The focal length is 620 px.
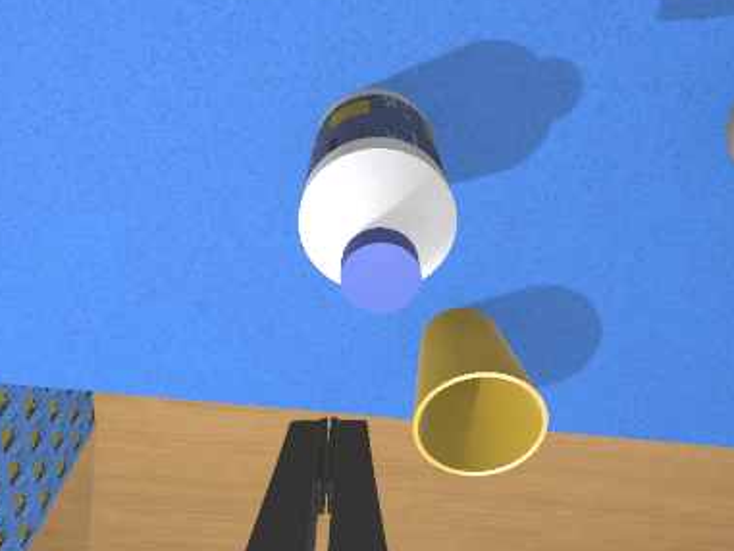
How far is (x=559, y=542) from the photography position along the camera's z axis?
1.712 m

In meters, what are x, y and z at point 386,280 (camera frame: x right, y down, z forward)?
(0.007, 0.002, 0.230)

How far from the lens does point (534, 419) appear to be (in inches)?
14.68

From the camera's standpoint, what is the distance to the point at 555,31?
0.335 metres

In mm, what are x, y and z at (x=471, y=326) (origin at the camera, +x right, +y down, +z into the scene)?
(66, 32, 396)

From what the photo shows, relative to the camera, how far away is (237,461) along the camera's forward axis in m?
1.558

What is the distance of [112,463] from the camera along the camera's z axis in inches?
61.32

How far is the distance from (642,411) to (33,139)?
451mm

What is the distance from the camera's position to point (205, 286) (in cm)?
41.3

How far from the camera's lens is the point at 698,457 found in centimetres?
156.4

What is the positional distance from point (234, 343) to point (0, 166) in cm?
18.1

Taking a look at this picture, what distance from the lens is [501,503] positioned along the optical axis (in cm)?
163.8
